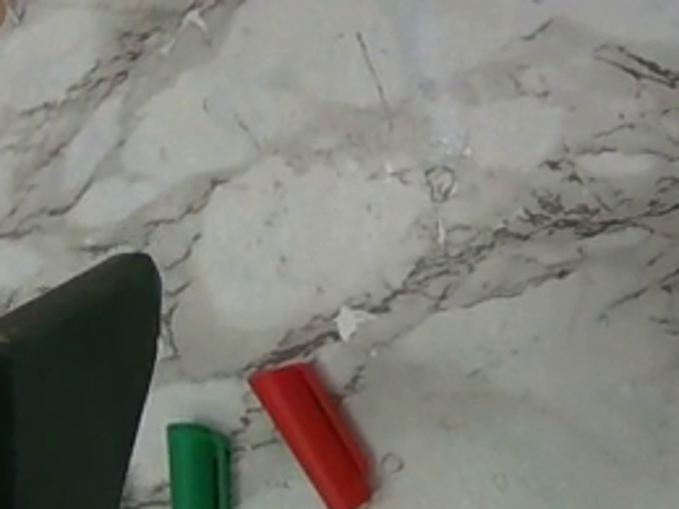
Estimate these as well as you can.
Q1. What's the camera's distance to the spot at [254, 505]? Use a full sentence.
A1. From the lens, the spot at [254, 505] is about 28.4 centimeters away.

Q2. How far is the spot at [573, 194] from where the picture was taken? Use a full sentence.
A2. The image puts the spot at [573, 194] at a depth of 24.1 centimeters.

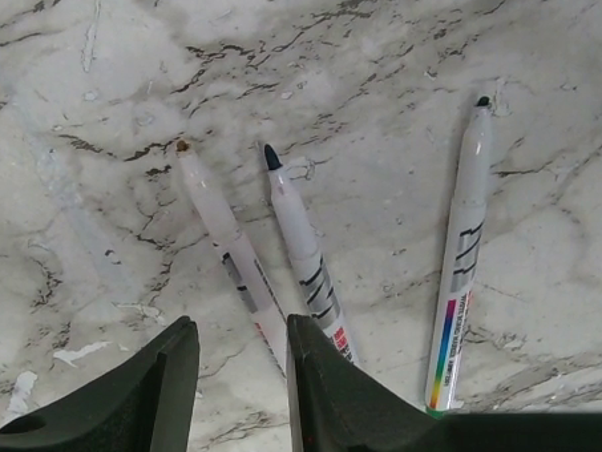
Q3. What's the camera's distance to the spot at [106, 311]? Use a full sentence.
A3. From the lens, the spot at [106, 311] is about 16.3 centimeters away.

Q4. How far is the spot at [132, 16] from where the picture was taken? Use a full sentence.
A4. The image puts the spot at [132, 16] at a depth of 12.0 centimeters.

